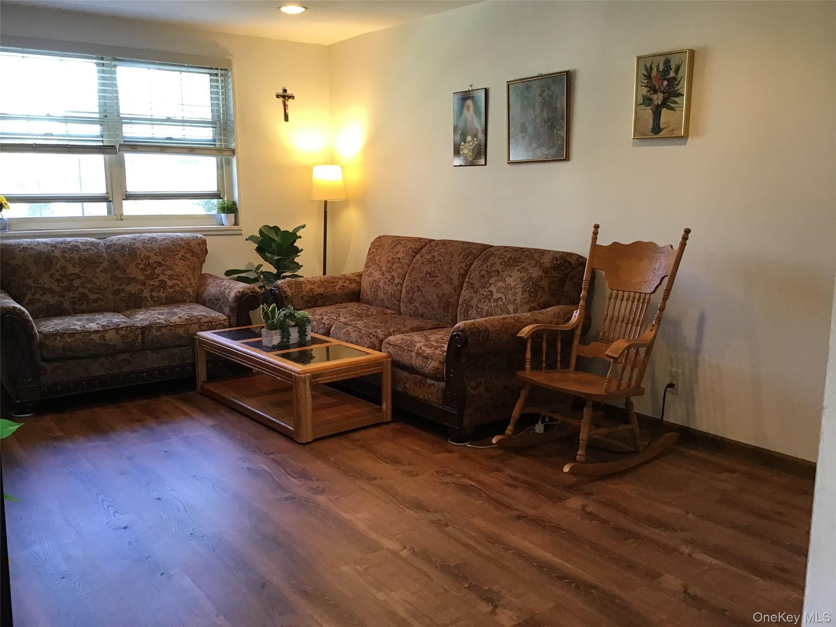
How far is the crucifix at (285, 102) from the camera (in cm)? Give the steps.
Endpoints: (278, 92), (288, 121)
Actual size ≈ 25.0 cm
Apparent size = √((288 - 278)² + (121 - 92)²) = 31 px
Focal length ≈ 750 px
Distance = focal length · actual size / apparent size = 750 · 25.0 / 31 = 604.8 cm
